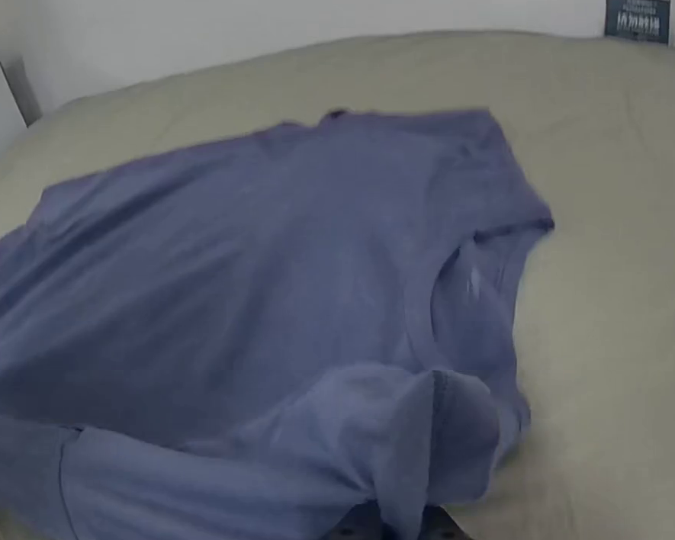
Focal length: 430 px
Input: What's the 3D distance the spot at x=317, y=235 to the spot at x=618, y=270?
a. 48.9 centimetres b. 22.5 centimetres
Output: b. 22.5 centimetres
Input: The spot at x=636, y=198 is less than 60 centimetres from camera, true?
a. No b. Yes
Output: b. Yes
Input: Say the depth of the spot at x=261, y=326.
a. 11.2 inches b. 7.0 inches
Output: a. 11.2 inches
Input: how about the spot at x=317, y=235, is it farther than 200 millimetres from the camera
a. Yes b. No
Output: a. Yes
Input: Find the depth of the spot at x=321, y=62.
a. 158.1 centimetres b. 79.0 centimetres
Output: b. 79.0 centimetres
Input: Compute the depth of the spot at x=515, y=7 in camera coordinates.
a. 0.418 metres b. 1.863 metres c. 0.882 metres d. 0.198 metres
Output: c. 0.882 metres
